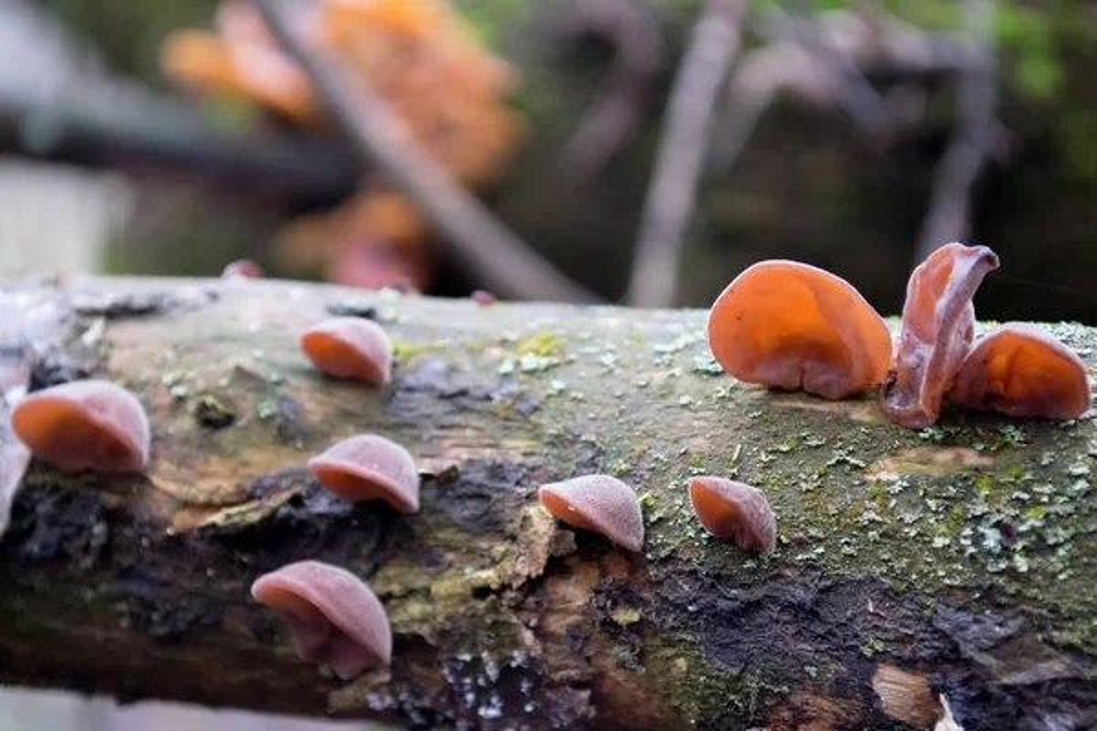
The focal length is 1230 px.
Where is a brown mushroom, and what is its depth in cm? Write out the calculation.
Pixel: (799, 331)
Edge pixels: (713, 307), (889, 355)
Size in pixels = √((889 - 713)² + (355 - 307)²) = 182 px
Physical size ≈ 4.0 cm
Depth = focal length × physical size / size in pixels = 1230 × 4.0 / 182 = 27.0 cm
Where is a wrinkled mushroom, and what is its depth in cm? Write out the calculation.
Pixel: (935, 333)
Edge pixels: (904, 424), (964, 245)
Size in pixels = √((964 - 904)² + (424 - 245)²) = 189 px
Physical size ≈ 4.0 cm
Depth = focal length × physical size / size in pixels = 1230 × 4.0 / 189 = 26.0 cm
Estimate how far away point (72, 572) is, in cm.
31.3
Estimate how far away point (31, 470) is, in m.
0.319
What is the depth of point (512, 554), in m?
0.290
